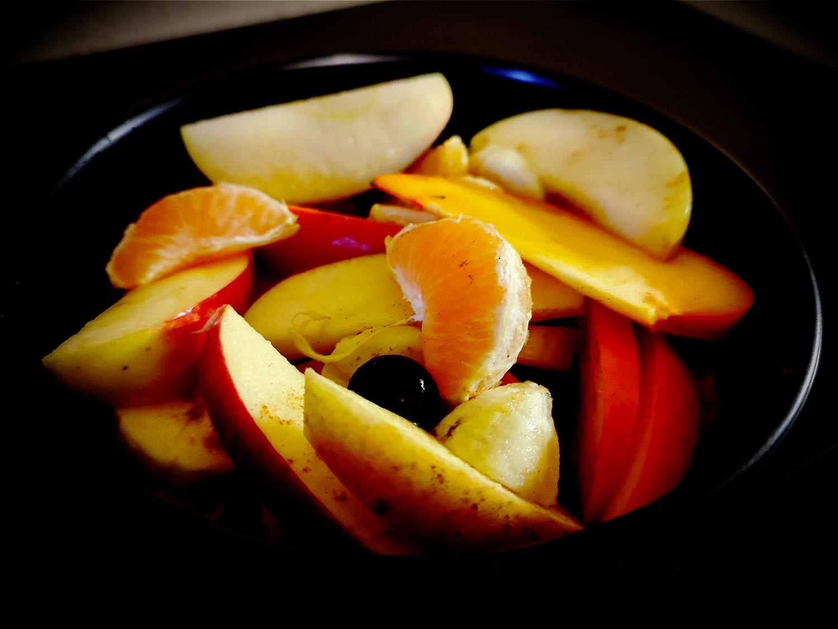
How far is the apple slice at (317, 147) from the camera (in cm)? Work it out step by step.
Edge pixels: (189, 155), (453, 102)
Real span: about 7.5 cm
Span in pixels = sqrt((453 - 189)^2 + (155 - 102)^2) = 269 px
Focal length: about 720 px
Depth = focal length * real span / span in pixels = 720 * 7.5 / 269 = 20.1 cm
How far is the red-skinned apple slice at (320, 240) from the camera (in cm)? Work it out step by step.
Edge pixels: (262, 257), (399, 225)
Real span: about 3.6 cm
Span in pixels = sqrt((399 - 262)^2 + (257 - 225)^2) = 141 px
Depth = focal length * real span / span in pixels = 720 * 3.6 / 141 = 18.4 cm
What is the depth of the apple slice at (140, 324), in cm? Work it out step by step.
Edge pixels: (69, 387), (251, 253)
Real span: about 4.8 cm
Span in pixels = sqrt((251 - 69)^2 + (387 - 253)^2) = 226 px
Depth = focal length * real span / span in pixels = 720 * 4.8 / 226 = 15.3 cm
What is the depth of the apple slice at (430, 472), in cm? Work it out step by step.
Edge pixels: (304, 373), (574, 531)
Real span: about 5.4 cm
Span in pixels = sqrt((574 - 304)^2 + (531 - 373)^2) = 313 px
Depth = focal length * real span / span in pixels = 720 * 5.4 / 313 = 12.4 cm
